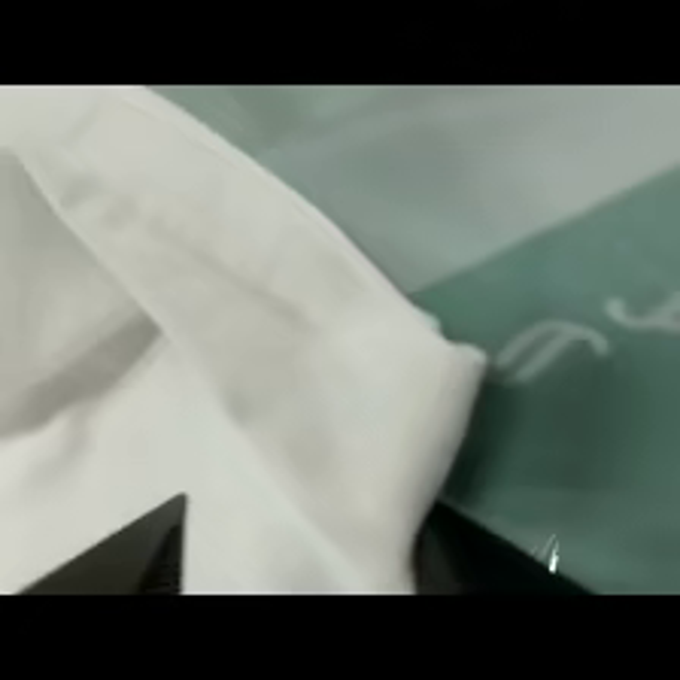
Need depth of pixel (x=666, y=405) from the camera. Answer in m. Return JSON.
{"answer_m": 0.137}

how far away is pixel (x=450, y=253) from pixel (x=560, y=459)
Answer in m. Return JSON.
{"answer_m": 0.053}

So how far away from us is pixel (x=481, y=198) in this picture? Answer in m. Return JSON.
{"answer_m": 0.141}

